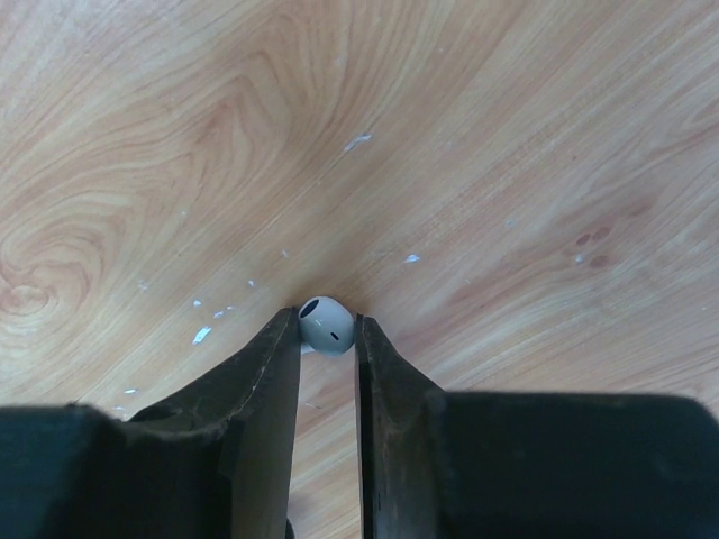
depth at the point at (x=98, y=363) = 0.154 metres
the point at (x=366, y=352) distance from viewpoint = 0.108 metres
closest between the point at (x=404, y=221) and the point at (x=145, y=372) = The point at (x=404, y=221)
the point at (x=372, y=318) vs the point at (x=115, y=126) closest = The point at (x=115, y=126)
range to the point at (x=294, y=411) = 0.159 metres
